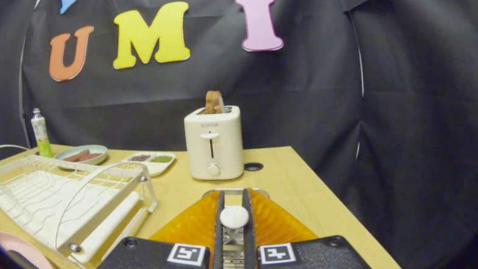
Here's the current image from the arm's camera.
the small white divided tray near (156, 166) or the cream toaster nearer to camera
The cream toaster

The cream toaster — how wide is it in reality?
11.9 centimetres

